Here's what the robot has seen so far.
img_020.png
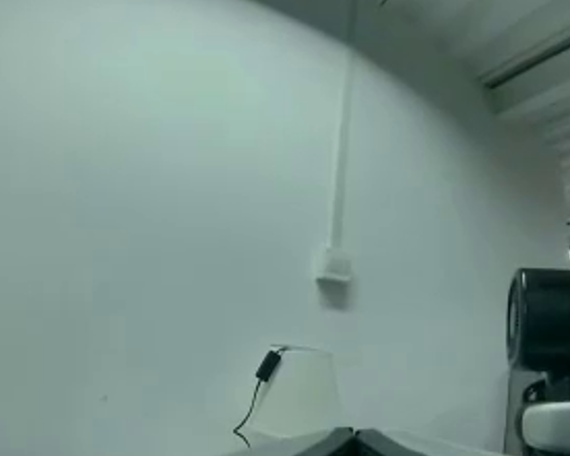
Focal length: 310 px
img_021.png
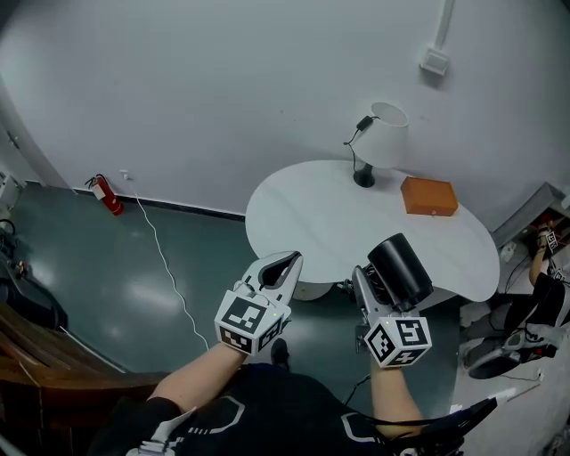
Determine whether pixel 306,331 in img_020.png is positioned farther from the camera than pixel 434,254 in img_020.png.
No
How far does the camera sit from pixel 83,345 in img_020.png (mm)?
602 mm
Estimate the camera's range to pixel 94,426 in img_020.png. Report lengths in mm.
557 mm
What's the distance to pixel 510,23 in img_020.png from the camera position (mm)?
1186 mm
